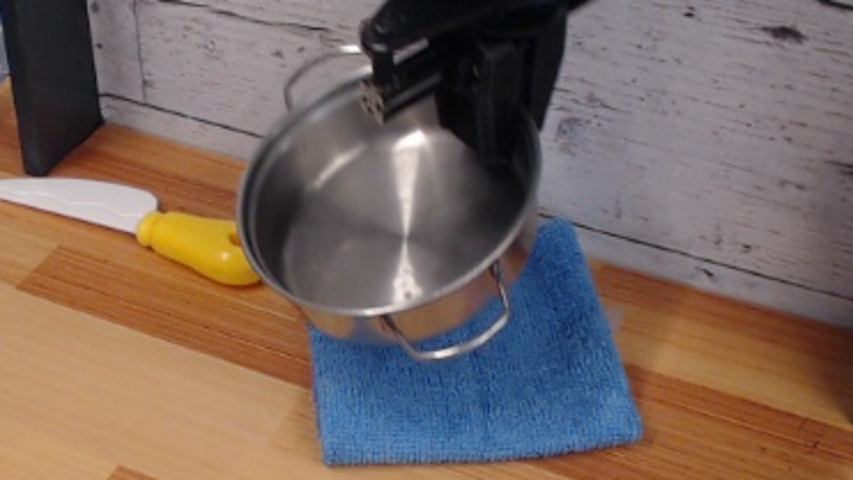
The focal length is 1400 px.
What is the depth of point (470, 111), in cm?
44.9
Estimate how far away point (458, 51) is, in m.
0.418
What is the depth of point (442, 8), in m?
0.402
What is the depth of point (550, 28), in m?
0.423
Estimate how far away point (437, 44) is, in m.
0.421
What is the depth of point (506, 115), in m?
0.440
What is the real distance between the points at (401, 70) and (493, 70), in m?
0.028
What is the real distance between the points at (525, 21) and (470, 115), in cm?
3.5
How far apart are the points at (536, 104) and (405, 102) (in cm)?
5.4
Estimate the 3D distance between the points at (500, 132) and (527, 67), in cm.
2.1
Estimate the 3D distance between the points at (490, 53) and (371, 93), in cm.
3.7
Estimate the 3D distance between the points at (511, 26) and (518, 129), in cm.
4.4
